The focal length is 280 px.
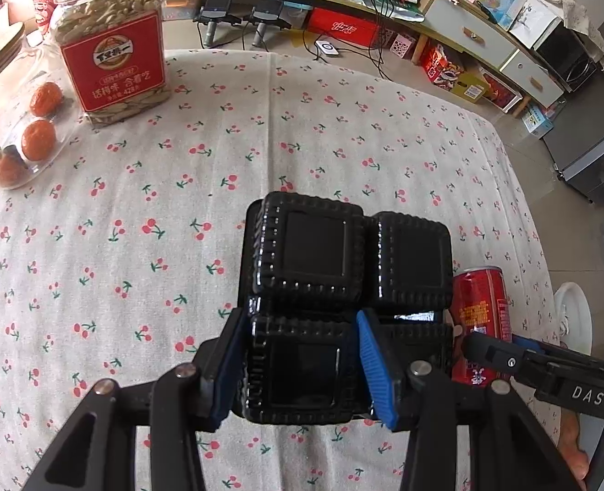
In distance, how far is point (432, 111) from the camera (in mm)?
323

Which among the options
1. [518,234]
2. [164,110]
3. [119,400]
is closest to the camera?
[119,400]

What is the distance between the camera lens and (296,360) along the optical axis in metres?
0.10

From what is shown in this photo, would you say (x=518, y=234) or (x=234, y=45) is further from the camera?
(x=234, y=45)

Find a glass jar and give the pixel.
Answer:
(15, 131)

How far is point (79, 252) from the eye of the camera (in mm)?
161

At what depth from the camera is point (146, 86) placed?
19.3 centimetres

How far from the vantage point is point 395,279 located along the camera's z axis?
122 mm

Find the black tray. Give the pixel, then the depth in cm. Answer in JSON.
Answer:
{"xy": [345, 306], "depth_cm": 12.0}

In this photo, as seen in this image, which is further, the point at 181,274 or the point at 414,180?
the point at 414,180

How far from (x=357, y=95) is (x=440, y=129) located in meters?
0.12

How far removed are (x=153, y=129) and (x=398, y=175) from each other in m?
0.23

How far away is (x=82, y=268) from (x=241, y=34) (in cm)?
99.4

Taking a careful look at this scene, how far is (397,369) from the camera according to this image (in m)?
0.08

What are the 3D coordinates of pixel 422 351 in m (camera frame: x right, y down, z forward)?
(0.057, 0.050, 0.119)

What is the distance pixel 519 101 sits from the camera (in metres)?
1.06

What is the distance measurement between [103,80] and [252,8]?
92.9cm

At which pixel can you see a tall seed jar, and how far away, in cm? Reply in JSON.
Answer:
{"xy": [109, 44], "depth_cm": 13.1}

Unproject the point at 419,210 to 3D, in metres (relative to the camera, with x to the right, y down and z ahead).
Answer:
(0.113, -0.034, 0.255)

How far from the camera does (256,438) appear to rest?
15.2 cm
